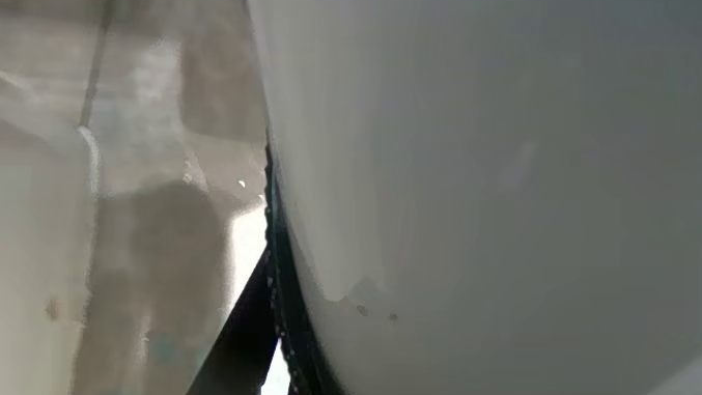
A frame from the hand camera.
Looking at this photo, what's the depth of the point at column 114, row 198? In centimetres, please. Write numbers in words.

forty-nine centimetres

How much is the distance from the point at column 72, row 383 to the point at column 119, row 300? In centimetres, please. Write numbers in words.

six centimetres

The point at column 233, row 4 closer than 30 centimetres to the lens?

no

How far from the camera would you say the point at column 72, row 383 is? In centimetres, please. Write numbers in words.

forty-six centimetres

Report the depth value at the point at column 119, row 300. In centimetres, please. Write numbers in words.

forty-seven centimetres

Depth of the point at column 174, row 315 from the viewer? In centimetres, please. Write numbers in words.

forty-seven centimetres

camera to the point at column 65, row 4 distance pls
In centimetres, please. Write numbers in words.

fifty-three centimetres

How far is the point at column 165, row 217 located from the point at column 114, row 198? In centimetres, please. Write numbers in words.

four centimetres

